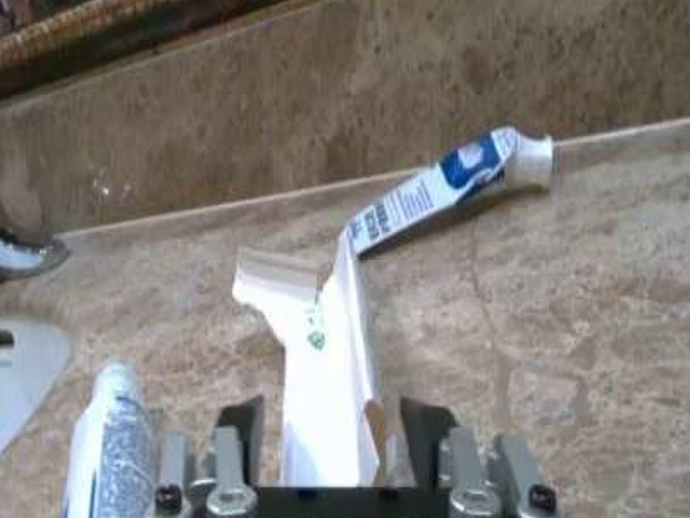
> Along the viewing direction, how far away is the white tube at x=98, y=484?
20.9 cm
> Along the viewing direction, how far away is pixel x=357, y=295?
27.1 cm
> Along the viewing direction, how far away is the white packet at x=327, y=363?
26.1 cm
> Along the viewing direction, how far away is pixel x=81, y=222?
62.0 cm
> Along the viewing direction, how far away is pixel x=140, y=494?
21.1 cm
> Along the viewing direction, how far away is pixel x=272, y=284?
32.2 cm
